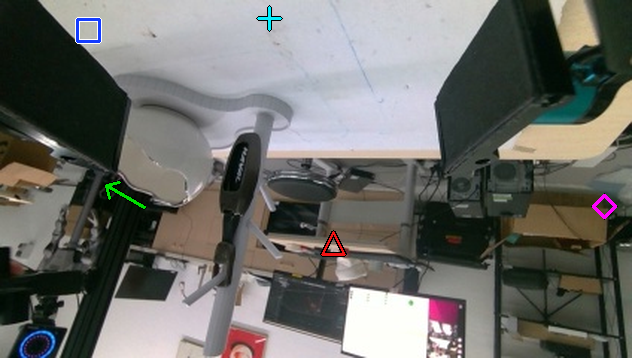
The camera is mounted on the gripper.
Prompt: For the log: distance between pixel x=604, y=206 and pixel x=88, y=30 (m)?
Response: 2.94 metres.

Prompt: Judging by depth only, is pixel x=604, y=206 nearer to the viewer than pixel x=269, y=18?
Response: No.

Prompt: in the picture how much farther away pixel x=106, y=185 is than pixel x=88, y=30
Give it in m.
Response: 3.00 metres.

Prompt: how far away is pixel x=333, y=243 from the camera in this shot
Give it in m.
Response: 1.57 metres.

